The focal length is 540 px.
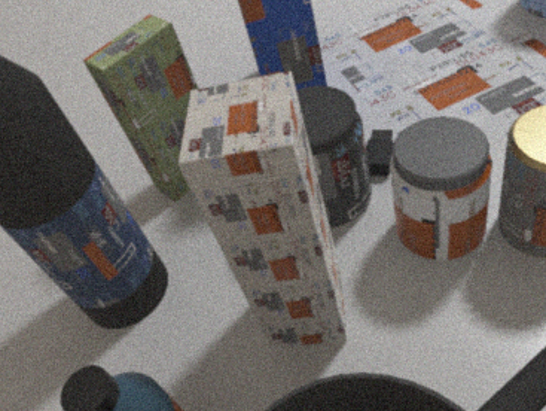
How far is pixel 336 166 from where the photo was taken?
467 mm

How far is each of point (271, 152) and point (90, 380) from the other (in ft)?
0.55

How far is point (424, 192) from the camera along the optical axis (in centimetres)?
41.9

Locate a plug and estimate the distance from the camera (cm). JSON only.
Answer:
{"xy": [380, 152], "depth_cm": 55.6}

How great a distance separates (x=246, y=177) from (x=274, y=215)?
3.6 cm

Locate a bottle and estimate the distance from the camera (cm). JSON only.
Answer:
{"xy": [26, 166], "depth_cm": 36.3}

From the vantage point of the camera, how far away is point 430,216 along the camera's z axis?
0.43m

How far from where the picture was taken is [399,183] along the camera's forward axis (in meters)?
0.43

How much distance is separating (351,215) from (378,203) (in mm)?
37

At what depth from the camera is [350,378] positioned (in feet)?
1.09

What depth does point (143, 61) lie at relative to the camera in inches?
19.64

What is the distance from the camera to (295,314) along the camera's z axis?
420mm

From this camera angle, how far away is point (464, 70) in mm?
636

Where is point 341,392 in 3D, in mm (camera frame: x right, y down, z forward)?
(44, 119, 347)

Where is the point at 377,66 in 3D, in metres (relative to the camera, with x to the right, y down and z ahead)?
(0.130, -0.173, 0.680)
